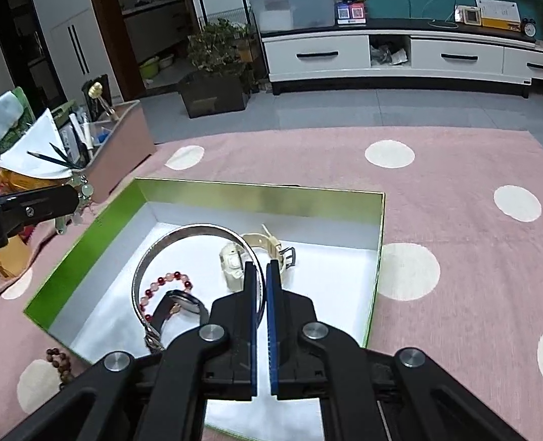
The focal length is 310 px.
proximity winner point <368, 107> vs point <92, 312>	Point <92, 312>.
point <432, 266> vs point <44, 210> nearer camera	Point <44, 210>.
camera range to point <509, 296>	220 millimeters.
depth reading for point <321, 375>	72 millimeters.
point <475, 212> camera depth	302 millimeters.
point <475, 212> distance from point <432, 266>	101 millimeters.
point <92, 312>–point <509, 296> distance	418 millimeters.
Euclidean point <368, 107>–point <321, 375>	1617 millimeters.
